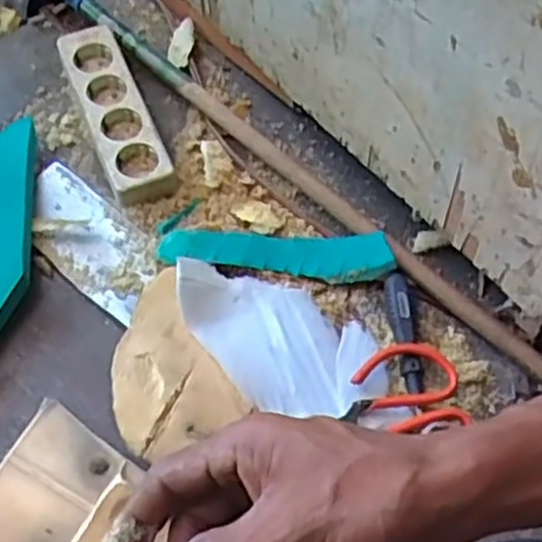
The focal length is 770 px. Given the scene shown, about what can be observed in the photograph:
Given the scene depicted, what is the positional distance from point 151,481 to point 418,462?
11.7cm

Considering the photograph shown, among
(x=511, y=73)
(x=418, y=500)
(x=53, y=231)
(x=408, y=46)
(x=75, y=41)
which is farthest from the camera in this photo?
(x=75, y=41)

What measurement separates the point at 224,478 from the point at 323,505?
52 mm

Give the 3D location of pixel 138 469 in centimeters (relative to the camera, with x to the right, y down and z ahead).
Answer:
(-9.7, 14.5, 57.1)

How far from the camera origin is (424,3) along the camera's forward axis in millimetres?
485

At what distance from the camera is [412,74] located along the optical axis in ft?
1.761

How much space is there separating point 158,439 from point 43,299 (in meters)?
0.170

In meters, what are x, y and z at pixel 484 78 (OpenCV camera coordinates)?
(0.135, -0.121, 0.481)

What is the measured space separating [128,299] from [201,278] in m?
0.070

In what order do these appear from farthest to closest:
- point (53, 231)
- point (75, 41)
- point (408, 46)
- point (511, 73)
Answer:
point (75, 41) > point (53, 231) > point (408, 46) > point (511, 73)

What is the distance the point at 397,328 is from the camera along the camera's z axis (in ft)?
2.087

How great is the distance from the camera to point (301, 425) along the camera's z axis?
0.332 metres

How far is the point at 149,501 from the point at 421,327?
37.1 cm

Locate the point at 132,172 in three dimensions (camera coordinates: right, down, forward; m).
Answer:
(-0.126, -0.090, 0.699)

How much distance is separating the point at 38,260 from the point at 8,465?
17.6cm

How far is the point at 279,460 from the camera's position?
1.051ft

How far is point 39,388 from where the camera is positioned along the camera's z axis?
619 millimetres

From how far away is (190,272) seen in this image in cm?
62.2

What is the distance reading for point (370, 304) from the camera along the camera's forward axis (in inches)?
25.83

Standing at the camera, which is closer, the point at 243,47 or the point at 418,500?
the point at 418,500

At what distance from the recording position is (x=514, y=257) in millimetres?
568

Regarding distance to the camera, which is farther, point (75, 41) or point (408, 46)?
point (75, 41)
